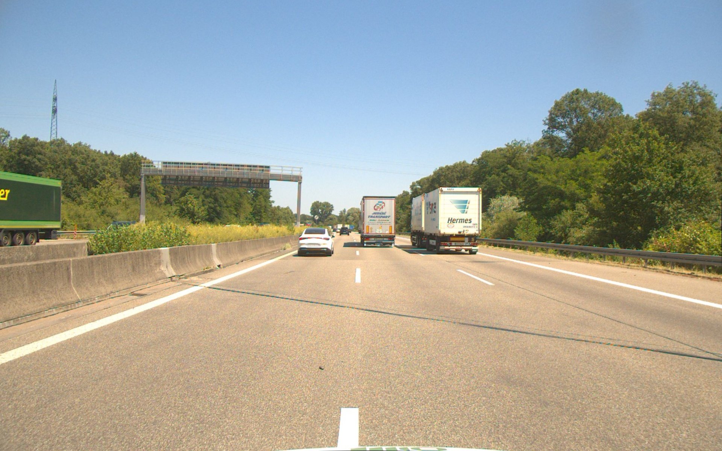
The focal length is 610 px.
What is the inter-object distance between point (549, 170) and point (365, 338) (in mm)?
43683

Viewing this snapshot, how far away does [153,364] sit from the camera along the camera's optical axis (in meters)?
6.64

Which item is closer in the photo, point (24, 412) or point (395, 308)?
point (24, 412)

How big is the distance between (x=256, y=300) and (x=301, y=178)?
6308 cm

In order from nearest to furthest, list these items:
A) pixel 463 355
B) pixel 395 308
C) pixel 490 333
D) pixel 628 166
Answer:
1. pixel 463 355
2. pixel 490 333
3. pixel 395 308
4. pixel 628 166

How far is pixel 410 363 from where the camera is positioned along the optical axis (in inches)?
267

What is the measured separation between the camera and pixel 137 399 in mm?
5294

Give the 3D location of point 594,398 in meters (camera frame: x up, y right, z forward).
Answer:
(-1.51, 2.03, 5.41)

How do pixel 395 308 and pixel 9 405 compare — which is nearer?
pixel 9 405

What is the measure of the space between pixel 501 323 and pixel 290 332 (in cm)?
337

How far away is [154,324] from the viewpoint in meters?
9.19

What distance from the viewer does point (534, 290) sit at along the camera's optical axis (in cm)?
1503

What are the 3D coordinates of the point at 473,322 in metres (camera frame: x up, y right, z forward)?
(-1.55, 1.72, 9.80)

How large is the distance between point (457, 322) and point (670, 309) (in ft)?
15.8

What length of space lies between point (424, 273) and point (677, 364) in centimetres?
1345

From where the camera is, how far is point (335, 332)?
8654 millimetres

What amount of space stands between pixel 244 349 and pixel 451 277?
11687mm

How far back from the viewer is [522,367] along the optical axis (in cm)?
663

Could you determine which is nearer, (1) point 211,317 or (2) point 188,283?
(1) point 211,317

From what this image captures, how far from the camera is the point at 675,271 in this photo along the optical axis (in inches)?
844

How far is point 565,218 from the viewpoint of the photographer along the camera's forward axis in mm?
44718

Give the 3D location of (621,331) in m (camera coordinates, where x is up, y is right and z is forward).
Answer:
(-1.56, 3.79, 9.04)

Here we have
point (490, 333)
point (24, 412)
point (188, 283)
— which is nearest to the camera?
point (24, 412)
